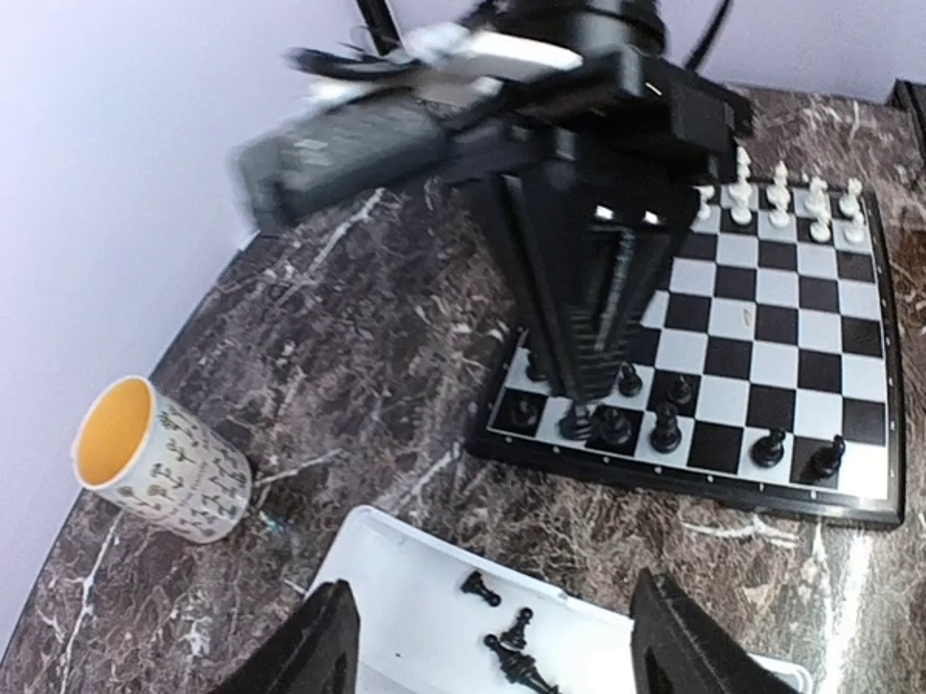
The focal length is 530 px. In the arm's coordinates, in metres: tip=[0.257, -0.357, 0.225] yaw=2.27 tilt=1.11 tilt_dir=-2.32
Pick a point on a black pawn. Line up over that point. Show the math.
Black pawn: at (768, 450)
Spot straight below the gripper: (591, 653)
Error right in the picture ≈ 0.113 m
Error up in the picture ≈ 0.093 m
Picture right, in the arm's axes = (cos(yaw), sin(yaw)) = (cos(2.27), sin(2.27)) = (-0.644, 0.765)
Picture up, in the arm's axes = (-sin(yaw), cos(yaw)) = (-0.765, -0.644)
Move = error right * picture right + error up * picture up = 0.113 * (-0.644, 0.765) + 0.093 * (-0.765, -0.644) = (-0.144, 0.027) m
New position = tip + move = (0.257, -0.357) + (-0.144, 0.027) = (0.113, -0.330) m
Length of the move = sqrt((-0.144)^2 + 0.027^2) = 0.147 m
Lined up to begin with (within 0.02 m)? 0.147 >= 0.02, so no
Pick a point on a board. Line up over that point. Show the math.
Board: at (776, 322)
Spot straight below the gripper: (591, 653)
Error right in the picture ≈ 0.149 m
Error up in the picture ≈ 0.185 m
Picture right, in the arm's axes = (cos(yaw), sin(yaw)) = (cos(2.27), sin(2.27)) = (-0.644, 0.765)
Picture up, in the arm's axes = (-sin(yaw), cos(yaw)) = (-0.765, -0.644)
Move = error right * picture right + error up * picture up = 0.149 * (-0.644, 0.765) + 0.185 * (-0.765, -0.644) = (-0.237, -0.005) m
New position = tip + move = (0.257, -0.357) + (-0.237, -0.005) = (0.020, -0.362) m
Length of the move = sqrt((-0.237)^2 + (-0.005)^2) = 0.237 m
Lined up to begin with (within 0.02 m)? 0.237 >= 0.02, so no
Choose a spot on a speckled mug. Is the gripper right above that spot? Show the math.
Speckled mug: at (146, 454)
Spot straight below the gripper: (591, 653)
Error right in the picture ≈ -0.248 m
Error up in the picture ≈ 0.098 m
Picture right, in the arm's axes = (cos(yaw), sin(yaw)) = (cos(2.27), sin(2.27)) = (-0.644, 0.765)
Picture up, in the arm's axes = (-sin(yaw), cos(yaw)) = (-0.765, -0.644)
Move = error right * picture right + error up * picture up = -0.248 * (-0.644, 0.765) + 0.098 * (-0.765, -0.644) = (0.085, -0.253) m
New position = tip + move = (0.257, -0.357) + (0.085, -0.253) = (0.342, -0.610) m
Length of the move = sqrt(0.085^2 + (-0.253)^2) = 0.267 m
Lined up (within 0.02 m)? 0.267 >= 0.02, so no
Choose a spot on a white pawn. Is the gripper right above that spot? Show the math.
White pawn: at (852, 199)
Spot straight below the gripper: (591, 653)
Error right in the picture ≈ 0.258 m
Error up in the picture ≈ 0.280 m
Picture right, in the arm's axes = (cos(yaw), sin(yaw)) = (cos(2.27), sin(2.27)) = (-0.644, 0.765)
Picture up, in the arm's axes = (-sin(yaw), cos(yaw)) = (-0.765, -0.644)
Move = error right * picture right + error up * picture up = 0.258 * (-0.644, 0.765) + 0.280 * (-0.765, -0.644) = (-0.380, 0.017) m
New position = tip + move = (0.257, -0.357) + (-0.380, 0.017) = (-0.123, -0.340) m
Length of the move = sqrt((-0.380)^2 + 0.017^2) = 0.380 m
Lined up (within 0.02 m)? 0.380 >= 0.02, so no
